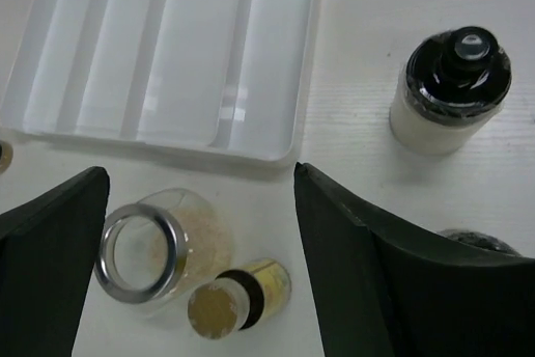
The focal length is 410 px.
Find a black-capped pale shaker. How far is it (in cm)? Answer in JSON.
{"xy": [448, 91], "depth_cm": 24.7}
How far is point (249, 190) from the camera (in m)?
0.38
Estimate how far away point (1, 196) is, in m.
0.46
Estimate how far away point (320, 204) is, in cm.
11.1
